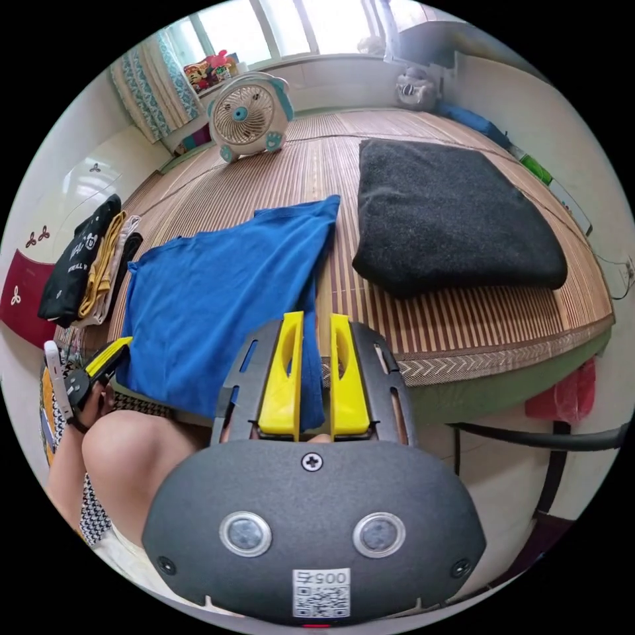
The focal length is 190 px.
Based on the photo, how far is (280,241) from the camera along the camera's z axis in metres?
0.249

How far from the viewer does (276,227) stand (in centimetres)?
26.1

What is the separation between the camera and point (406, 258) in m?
0.159

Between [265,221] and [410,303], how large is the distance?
0.252 m

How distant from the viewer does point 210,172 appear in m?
0.467

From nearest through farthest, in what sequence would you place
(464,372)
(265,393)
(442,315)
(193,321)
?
1. (265,393)
2. (464,372)
3. (442,315)
4. (193,321)

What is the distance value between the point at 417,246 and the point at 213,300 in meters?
0.268

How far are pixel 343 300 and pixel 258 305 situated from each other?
0.337 ft

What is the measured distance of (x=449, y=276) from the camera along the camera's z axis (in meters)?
0.152

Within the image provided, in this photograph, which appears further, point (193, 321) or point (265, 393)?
point (193, 321)

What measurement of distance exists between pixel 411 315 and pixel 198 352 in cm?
26.5

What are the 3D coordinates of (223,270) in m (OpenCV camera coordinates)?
(-0.150, -0.083, 0.259)

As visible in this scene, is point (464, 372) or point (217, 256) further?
point (217, 256)

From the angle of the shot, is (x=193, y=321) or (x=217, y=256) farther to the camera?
(x=217, y=256)

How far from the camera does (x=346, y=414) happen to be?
65 mm

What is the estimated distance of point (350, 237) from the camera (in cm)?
23.3

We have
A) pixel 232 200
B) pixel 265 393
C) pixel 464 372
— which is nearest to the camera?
pixel 265 393

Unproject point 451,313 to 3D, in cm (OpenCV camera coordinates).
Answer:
(14.4, -1.1, 17.3)

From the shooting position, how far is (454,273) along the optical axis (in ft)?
0.490

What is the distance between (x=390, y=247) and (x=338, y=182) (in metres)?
0.229

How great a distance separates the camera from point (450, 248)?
0.506ft

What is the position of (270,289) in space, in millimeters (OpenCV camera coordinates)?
(-62, -43, 222)

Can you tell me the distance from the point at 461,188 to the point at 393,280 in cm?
22.9
